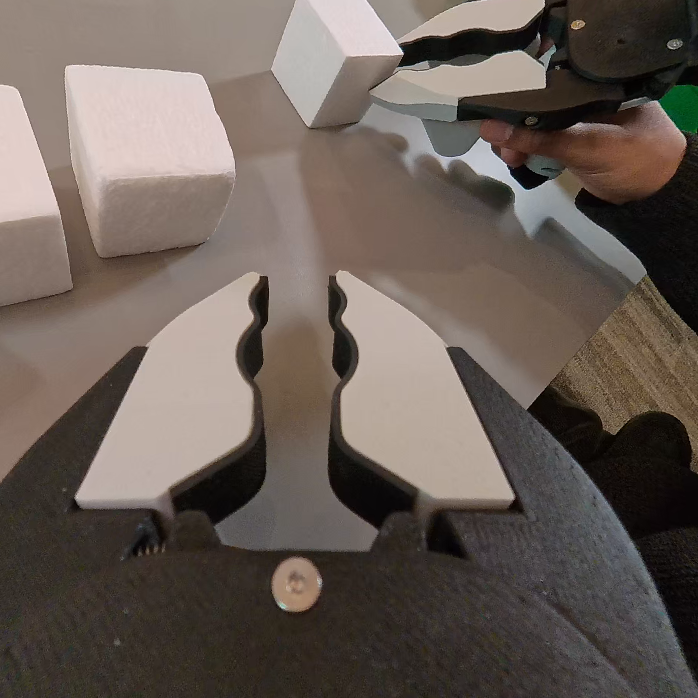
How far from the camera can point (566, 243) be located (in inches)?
13.07

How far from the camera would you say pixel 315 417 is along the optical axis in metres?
0.179

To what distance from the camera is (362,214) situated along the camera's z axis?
0.234m

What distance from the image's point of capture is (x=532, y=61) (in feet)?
0.681

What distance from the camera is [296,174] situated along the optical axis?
0.718 ft

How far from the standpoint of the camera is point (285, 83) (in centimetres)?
23.1

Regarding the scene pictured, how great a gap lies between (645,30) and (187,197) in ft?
0.743

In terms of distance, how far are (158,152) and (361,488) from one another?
0.403ft

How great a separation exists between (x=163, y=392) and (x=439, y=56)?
25.6cm

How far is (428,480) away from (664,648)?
31mm

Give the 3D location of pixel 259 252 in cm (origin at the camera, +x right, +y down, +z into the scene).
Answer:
(-4.5, -4.8, 19.1)

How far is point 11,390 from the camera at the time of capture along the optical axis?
0.126m

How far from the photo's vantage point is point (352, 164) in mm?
245

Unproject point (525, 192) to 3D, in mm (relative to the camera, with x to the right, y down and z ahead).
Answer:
(137, -128, 331)

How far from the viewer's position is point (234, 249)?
0.605ft

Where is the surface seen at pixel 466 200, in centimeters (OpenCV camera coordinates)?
(8.0, -10.7, 28.9)
